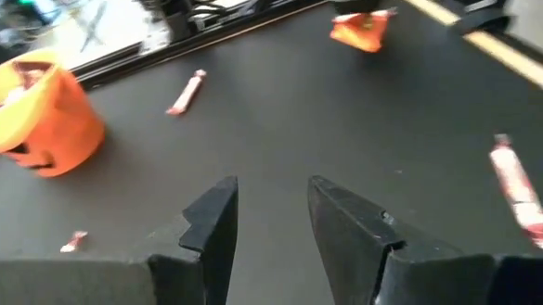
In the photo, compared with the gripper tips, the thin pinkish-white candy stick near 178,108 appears higher.
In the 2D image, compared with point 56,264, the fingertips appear higher.
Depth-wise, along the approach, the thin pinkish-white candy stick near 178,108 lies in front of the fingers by 30 centimeters.
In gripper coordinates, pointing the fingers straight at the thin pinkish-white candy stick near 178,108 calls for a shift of 10 centimeters left and 4 centimeters down.
